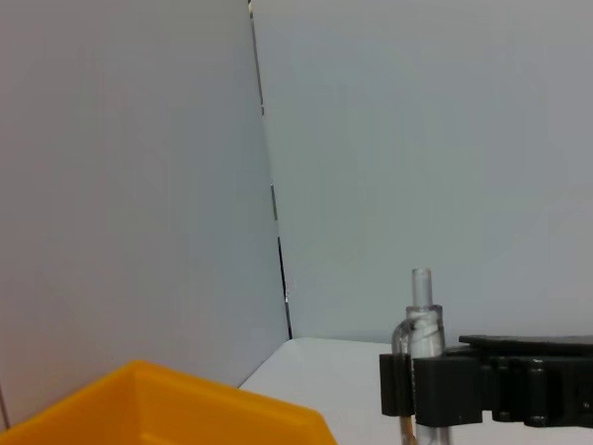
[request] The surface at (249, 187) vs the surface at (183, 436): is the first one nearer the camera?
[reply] Nope.
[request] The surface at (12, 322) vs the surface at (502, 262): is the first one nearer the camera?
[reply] Yep.
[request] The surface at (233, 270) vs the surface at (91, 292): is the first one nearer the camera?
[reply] Nope.
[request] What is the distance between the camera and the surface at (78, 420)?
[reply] 0.438 meters.
